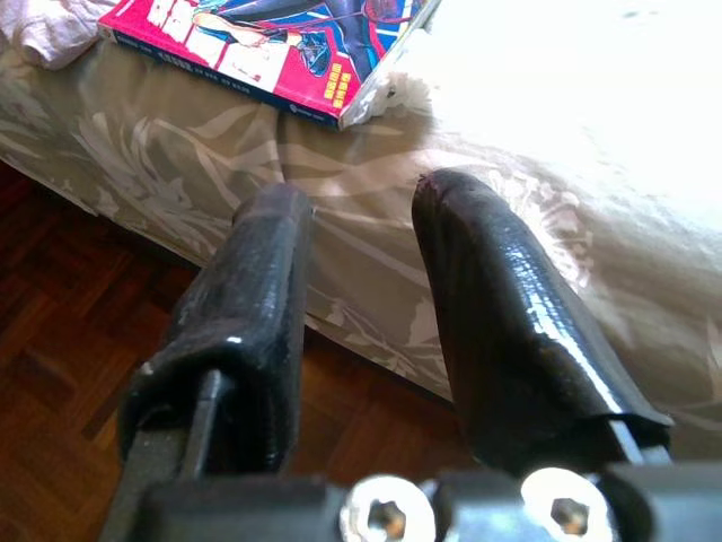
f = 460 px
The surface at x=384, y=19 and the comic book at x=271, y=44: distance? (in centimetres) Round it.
8
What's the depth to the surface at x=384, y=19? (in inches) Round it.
12
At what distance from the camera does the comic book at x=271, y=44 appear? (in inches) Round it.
12
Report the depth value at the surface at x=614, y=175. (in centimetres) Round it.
25
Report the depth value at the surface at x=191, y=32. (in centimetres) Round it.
31
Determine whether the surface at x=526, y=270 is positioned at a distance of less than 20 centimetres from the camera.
yes
